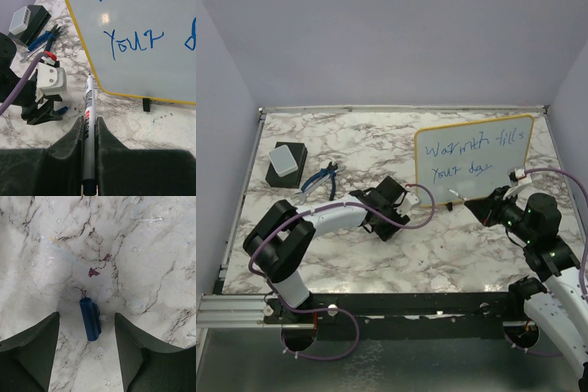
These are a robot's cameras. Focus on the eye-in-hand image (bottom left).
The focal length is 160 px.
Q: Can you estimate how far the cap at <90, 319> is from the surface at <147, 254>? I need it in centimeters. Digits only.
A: 7.2
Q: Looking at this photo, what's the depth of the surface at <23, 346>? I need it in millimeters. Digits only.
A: 72
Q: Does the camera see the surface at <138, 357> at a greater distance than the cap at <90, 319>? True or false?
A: false
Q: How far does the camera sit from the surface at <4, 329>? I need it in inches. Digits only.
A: 6.2
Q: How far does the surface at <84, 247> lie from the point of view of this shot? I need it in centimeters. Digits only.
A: 12.6
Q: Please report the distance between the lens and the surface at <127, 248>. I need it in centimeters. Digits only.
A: 12.7
